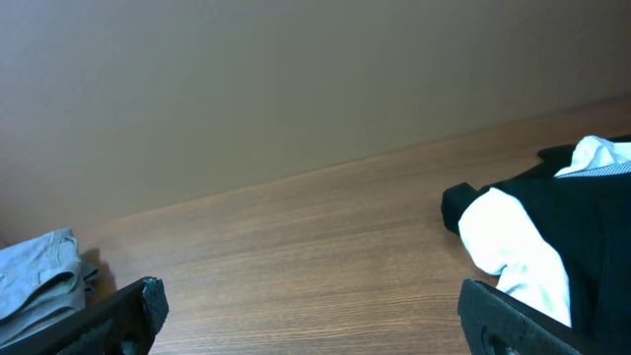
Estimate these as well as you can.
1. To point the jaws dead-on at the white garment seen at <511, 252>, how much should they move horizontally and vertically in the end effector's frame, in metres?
Shift 0.176m to the right and 0.109m down.
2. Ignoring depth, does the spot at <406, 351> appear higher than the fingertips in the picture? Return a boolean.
False.
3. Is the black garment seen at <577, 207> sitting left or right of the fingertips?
Easy: right.
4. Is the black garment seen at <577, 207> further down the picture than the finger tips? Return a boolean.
False.
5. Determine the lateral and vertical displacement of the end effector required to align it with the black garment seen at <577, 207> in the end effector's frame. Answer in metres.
It's 0.266m to the right and 0.091m down in the gripper's frame.
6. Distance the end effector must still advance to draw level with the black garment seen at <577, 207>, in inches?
Close to 8.2in.
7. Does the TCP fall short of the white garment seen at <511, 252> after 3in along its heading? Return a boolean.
true
